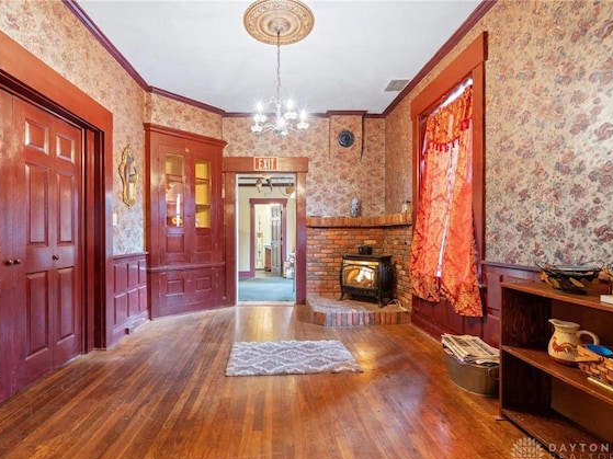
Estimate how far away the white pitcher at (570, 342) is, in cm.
166.7
